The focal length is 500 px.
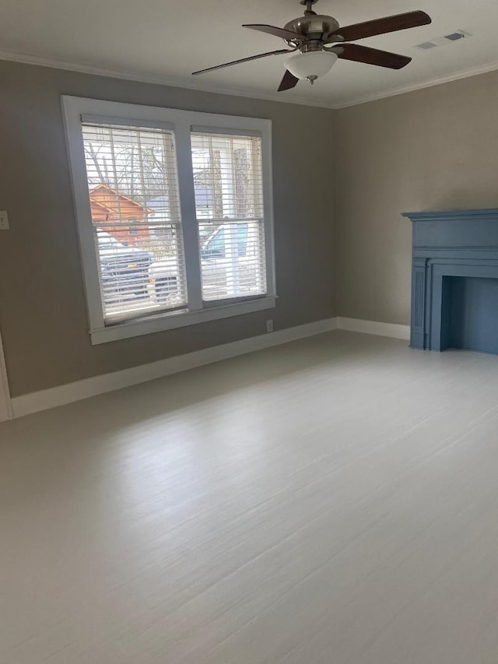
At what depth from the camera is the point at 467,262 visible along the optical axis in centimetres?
441

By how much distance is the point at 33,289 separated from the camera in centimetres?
361

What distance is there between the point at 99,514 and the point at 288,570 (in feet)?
3.19

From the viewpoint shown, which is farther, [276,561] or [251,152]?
[251,152]

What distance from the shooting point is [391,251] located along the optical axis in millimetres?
5320

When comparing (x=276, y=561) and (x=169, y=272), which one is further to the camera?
(x=169, y=272)

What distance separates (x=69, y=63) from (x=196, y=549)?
337 centimetres

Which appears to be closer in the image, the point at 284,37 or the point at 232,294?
the point at 284,37

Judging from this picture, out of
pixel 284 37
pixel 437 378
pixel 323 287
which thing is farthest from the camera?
pixel 323 287

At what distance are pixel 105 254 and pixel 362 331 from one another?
10.3ft

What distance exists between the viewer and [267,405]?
12.0 feet

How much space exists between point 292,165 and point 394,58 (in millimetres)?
2430

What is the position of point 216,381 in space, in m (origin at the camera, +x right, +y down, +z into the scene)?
(-0.28, 0.42, 4.23)

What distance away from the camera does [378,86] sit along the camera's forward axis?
473 cm

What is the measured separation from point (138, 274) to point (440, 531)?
297 centimetres

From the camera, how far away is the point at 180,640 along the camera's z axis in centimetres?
163

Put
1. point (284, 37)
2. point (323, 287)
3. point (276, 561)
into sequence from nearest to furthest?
point (276, 561) → point (284, 37) → point (323, 287)

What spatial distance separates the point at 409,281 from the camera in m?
5.22

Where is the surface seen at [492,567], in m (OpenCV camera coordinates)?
(0.93, 0.90, 1.90)

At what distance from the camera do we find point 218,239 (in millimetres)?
4645

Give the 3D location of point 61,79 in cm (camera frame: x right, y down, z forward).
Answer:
(-135, -182, 357)

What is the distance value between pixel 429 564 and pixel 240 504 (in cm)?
89

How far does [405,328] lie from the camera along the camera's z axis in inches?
211
